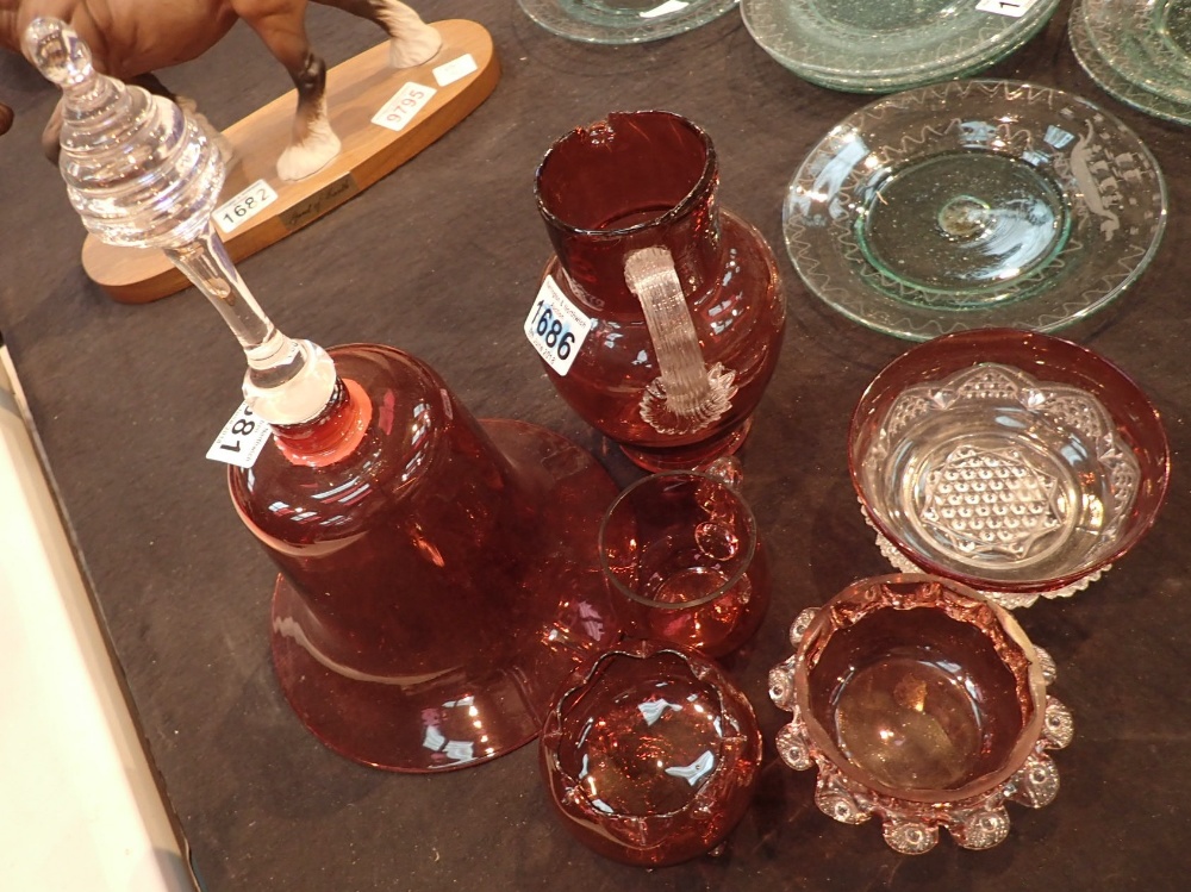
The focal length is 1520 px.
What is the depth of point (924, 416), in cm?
61.3
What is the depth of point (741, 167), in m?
0.76
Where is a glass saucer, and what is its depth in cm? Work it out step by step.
Location: (976, 209)
Edges: (783, 223), (1165, 198)
Span in pixels = sqrt((1165 - 783)^2 + (223 - 198)^2) = 383 px
Physical span ≈ 17.1 cm
Distance = focal length * physical span / span in pixels = 1520 * 17.1 / 383 = 67.9 cm
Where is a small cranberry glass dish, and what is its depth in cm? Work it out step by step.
Location: (1008, 462)
Edges: (848, 443), (1165, 484)
Span in pixels = sqrt((1165 - 848)^2 + (484 - 443)^2) = 320 px
Physical span ≈ 12.4 cm
Distance = focal length * physical span / span in pixels = 1520 * 12.4 / 320 = 58.9 cm
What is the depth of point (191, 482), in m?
0.73
